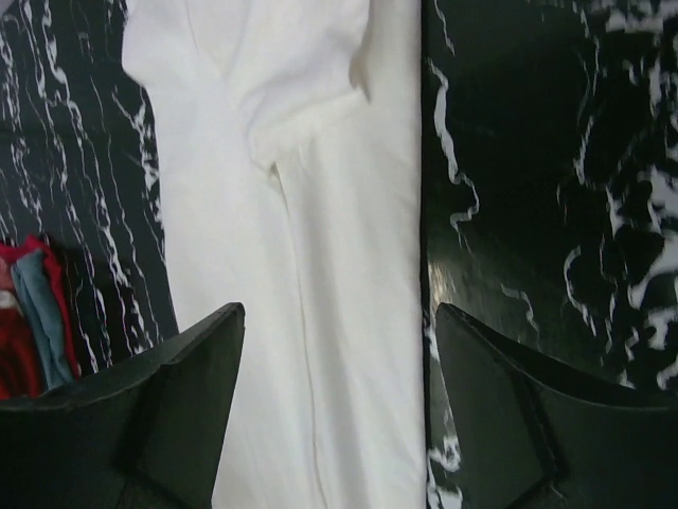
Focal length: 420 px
the white cloth @ (x=309, y=241) camera depth (centimetres) = 25.8
TCP lateral offset to the white cloth @ (x=309, y=241) (centimetres; positive means right) = -1.9
